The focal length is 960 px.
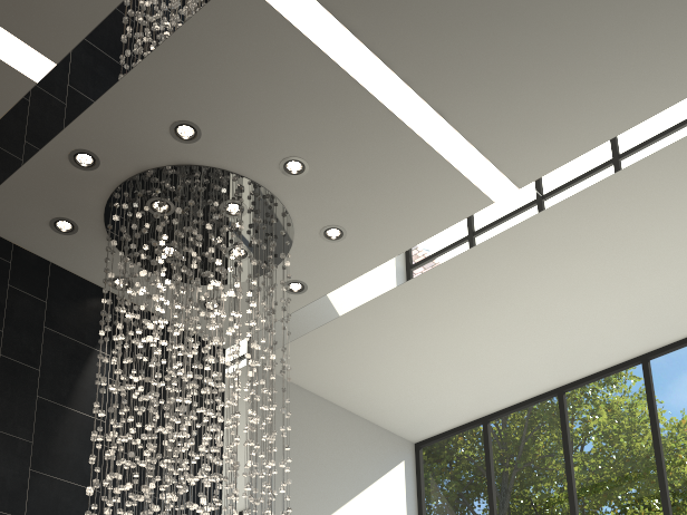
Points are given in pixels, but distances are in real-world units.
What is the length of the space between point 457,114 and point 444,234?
115 cm

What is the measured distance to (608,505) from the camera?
8144mm

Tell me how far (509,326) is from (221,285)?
297 centimetres

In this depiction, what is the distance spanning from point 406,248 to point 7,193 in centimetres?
274

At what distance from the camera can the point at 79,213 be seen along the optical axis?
704 cm

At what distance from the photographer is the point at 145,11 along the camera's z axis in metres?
5.75

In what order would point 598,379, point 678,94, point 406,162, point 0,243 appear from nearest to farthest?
point 678,94, point 406,162, point 0,243, point 598,379

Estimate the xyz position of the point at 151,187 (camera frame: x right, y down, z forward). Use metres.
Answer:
(-1.26, -0.42, 6.83)

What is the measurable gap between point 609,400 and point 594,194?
2.50m

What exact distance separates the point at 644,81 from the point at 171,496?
12.2ft

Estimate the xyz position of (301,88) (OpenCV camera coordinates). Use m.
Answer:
(-0.23, -0.94, 6.17)

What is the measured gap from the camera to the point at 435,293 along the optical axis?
784 cm

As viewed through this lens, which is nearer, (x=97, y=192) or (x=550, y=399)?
(x=97, y=192)

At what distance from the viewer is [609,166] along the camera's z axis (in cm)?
669

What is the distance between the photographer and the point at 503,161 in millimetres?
6649

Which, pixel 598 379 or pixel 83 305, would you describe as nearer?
pixel 83 305

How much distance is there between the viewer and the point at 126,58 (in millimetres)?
5995

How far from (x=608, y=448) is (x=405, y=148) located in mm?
3552

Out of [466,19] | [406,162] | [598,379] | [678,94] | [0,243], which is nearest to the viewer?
[466,19]

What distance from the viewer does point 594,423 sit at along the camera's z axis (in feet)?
28.4

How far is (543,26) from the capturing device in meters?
5.81

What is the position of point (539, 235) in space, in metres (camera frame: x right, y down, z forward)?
(1.42, -0.15, 7.27)

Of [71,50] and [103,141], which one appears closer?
[71,50]
